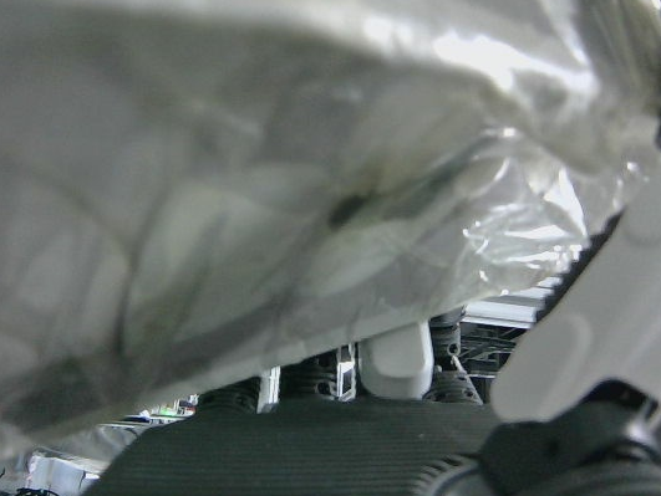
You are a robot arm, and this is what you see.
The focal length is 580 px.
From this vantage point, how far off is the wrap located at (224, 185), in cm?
14.1 centimetres.

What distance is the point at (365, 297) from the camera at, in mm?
175 millimetres.

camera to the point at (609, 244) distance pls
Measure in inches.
4.8 inches.

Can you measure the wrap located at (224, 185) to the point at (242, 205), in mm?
7 millimetres.

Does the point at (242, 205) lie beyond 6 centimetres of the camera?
Yes.

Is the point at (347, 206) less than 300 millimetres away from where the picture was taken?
Yes.

